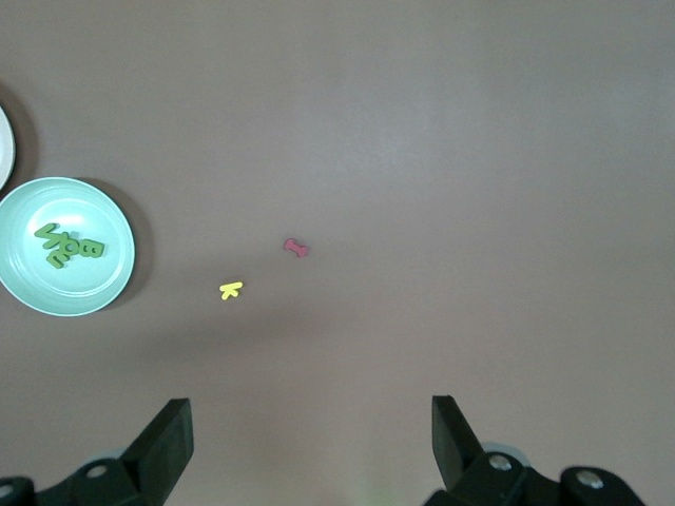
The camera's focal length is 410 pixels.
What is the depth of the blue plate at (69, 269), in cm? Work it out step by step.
Physical size ≈ 19.7 cm
Edge pixels: (67, 178), (67, 315)
Size in the image = 315 - 178 = 137 px
Distance = focal length · physical size / size in the image = 410 · 19.7 / 137 = 59.0 cm
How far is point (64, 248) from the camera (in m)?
0.583
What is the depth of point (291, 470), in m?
0.671
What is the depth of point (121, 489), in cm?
9.5
